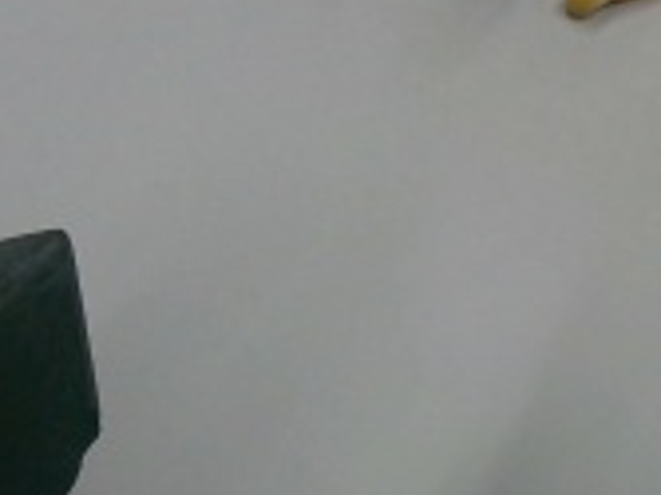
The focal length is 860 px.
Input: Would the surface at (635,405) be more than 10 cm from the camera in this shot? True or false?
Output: true
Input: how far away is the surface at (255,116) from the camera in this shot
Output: Depth: 23 cm.
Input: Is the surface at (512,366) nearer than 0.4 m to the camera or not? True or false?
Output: true
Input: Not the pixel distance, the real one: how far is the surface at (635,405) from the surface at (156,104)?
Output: ~14 cm
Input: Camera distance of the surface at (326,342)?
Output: The camera is 19 cm from the surface at (326,342).
